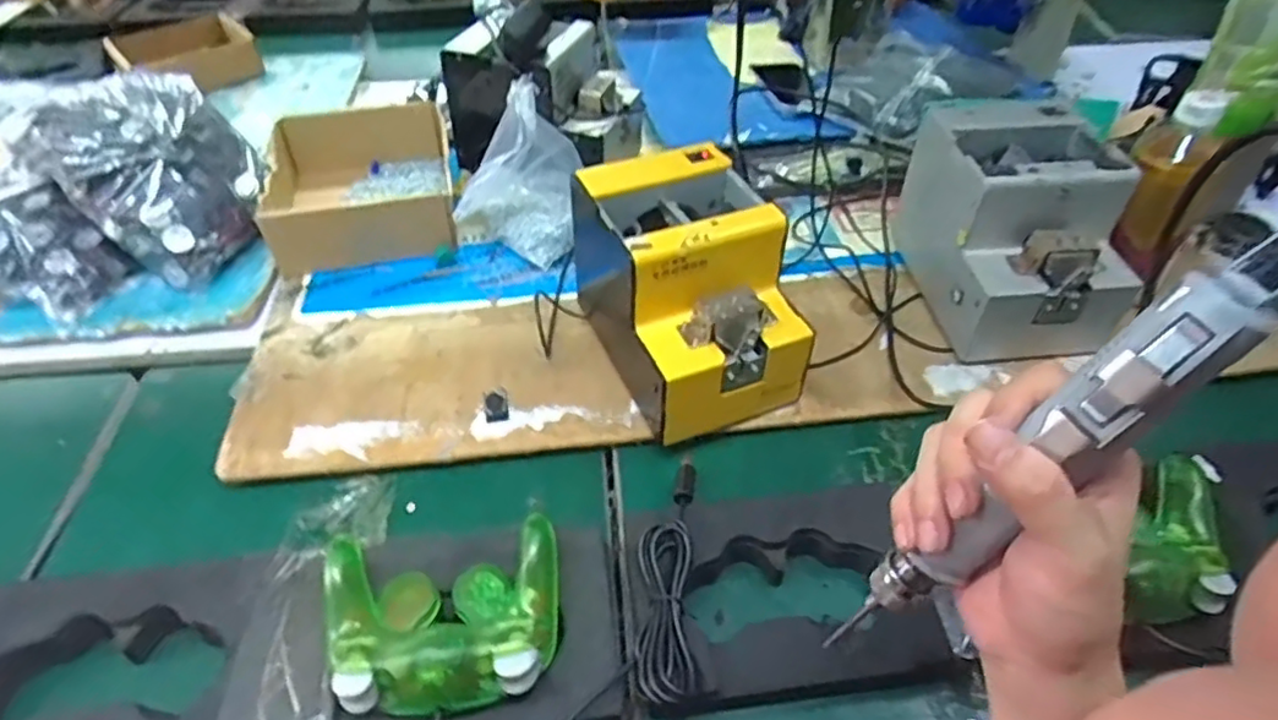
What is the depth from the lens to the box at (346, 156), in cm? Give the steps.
Edges: (259, 201), (453, 201)
Physical size across the line of sight ≈ 20.6 cm
Apparent size = 453 - 259 = 194 px
Focal length ≈ 740 px
Depth = focal length × physical size / apparent size = 740 × 20.6 / 194 = 78.6 cm
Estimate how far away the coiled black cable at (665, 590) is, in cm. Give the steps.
Edges: (659, 524), (669, 703)
Physical size across the line of sight ≈ 11.0 cm
Apparent size = √((669 - 659)² + (703 - 524)²) = 179 px
Depth = focal length × physical size / apparent size = 740 × 11.0 / 179 = 45.5 cm
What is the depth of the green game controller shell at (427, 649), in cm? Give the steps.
Edges: (325, 613), (560, 613)
Physical size across the line of sight ≈ 13.9 cm
Apparent size = 560 - 325 = 235 px
Depth = focal length × physical size / apparent size = 740 × 13.9 / 235 = 43.8 cm
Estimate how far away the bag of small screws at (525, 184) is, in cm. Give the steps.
Edges: (532, 80), (462, 241)
Physical size across the line of sight ≈ 17.1 cm
Apparent size = √((532 - 462)² + (241 - 80)²) = 176 px
Depth = focal length × physical size / apparent size = 740 × 17.1 / 176 = 71.9 cm
